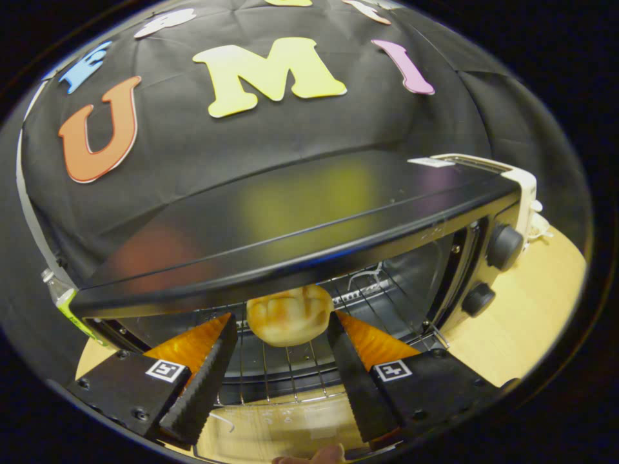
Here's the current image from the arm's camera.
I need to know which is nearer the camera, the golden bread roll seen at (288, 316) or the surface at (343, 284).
the golden bread roll seen at (288, 316)
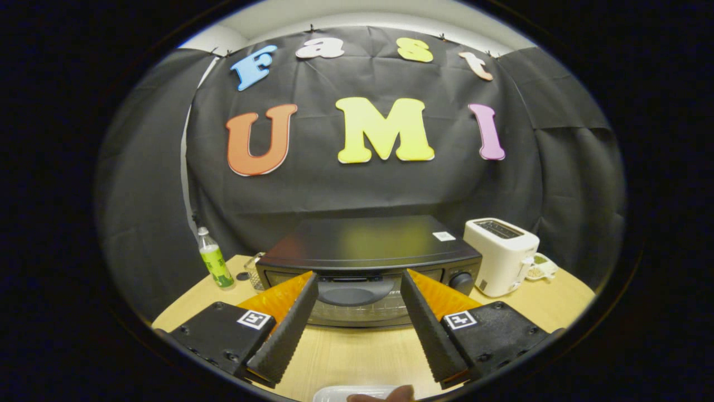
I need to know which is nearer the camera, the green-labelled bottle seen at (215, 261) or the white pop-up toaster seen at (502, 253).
the white pop-up toaster
